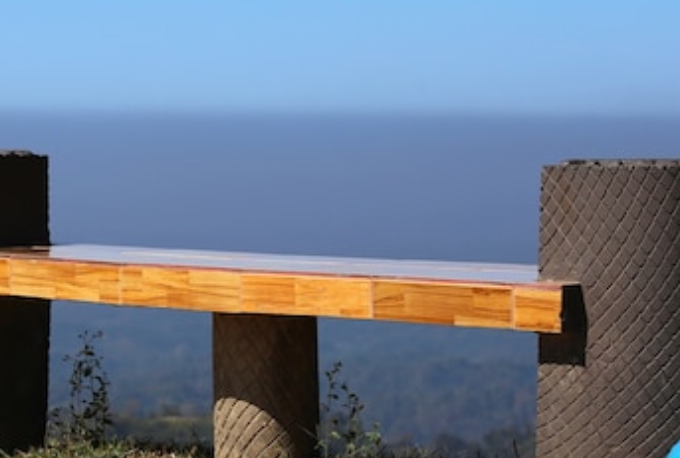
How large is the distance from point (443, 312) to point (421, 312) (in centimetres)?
11

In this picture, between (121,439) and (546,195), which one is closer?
(546,195)

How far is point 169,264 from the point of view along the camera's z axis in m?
8.04

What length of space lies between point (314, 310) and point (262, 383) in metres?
0.75

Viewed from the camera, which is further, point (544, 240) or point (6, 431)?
point (6, 431)

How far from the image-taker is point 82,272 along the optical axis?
26.9 feet

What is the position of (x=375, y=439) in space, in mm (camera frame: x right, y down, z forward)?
(174, 1029, 8095)

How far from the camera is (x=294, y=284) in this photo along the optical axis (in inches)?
297

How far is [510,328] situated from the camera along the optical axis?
22.9 feet

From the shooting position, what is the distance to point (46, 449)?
8.99 m

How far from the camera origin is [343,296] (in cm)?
738

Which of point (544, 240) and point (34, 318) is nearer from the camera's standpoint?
point (544, 240)

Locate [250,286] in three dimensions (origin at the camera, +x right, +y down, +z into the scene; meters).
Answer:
(-0.42, 0.27, 7.67)

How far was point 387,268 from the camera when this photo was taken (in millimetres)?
7813

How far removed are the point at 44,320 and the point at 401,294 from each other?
2872mm

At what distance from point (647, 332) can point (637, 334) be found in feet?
0.13

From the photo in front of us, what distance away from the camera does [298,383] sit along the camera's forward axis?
26.6 ft

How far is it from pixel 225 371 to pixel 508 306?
1801 millimetres

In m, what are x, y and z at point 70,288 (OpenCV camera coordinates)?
(-1.35, 0.30, 8.25)

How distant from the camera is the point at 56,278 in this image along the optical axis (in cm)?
828

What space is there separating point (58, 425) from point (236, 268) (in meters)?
2.09
